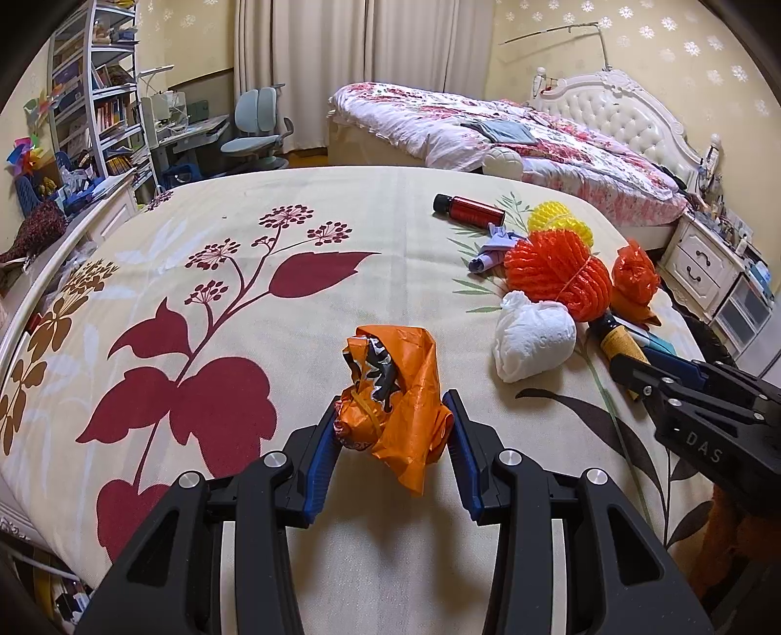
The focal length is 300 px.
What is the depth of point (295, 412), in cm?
14.0
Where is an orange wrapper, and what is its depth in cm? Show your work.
Pixel: (391, 411)
Edge pixels: (340, 401), (452, 415)
Span in pixels = √((452 - 340)² + (415 - 401)²) = 113 px
Actual span ≈ 3.8 cm
Depth = focal length × actual span / span in pixels = 300 × 3.8 / 113 = 10.1 cm
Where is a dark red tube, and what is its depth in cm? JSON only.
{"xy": [464, 210], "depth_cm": 26.6}
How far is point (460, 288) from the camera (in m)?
0.207
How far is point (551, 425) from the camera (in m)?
0.139
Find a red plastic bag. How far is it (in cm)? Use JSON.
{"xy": [635, 279], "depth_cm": 17.3}
